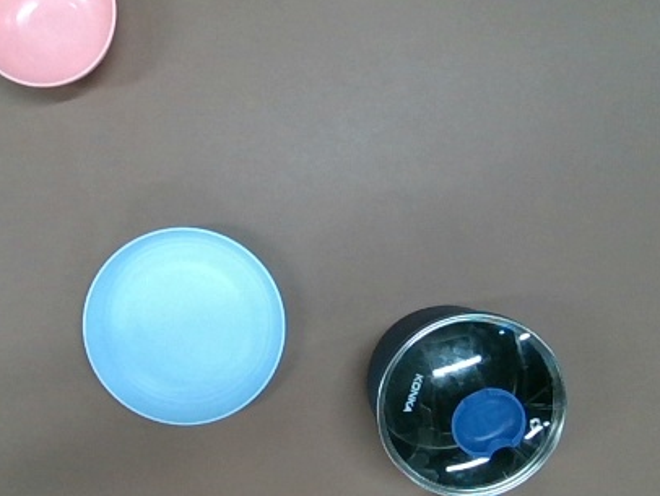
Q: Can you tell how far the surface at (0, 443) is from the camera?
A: roughly 24.0 in
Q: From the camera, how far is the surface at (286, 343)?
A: roughly 25.2 in
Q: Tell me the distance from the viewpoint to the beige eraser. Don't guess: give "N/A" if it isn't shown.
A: N/A
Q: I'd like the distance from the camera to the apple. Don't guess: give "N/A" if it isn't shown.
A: N/A
